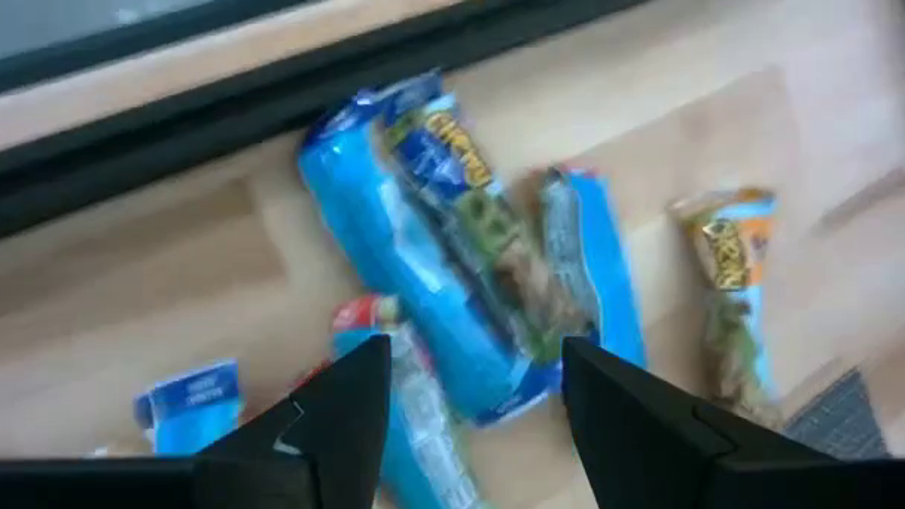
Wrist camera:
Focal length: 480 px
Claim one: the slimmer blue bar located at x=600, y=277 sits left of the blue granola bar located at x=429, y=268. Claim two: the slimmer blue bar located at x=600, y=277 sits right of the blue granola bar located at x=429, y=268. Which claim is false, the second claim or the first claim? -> the first claim
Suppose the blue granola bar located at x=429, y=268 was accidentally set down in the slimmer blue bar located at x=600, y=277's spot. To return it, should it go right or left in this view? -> left
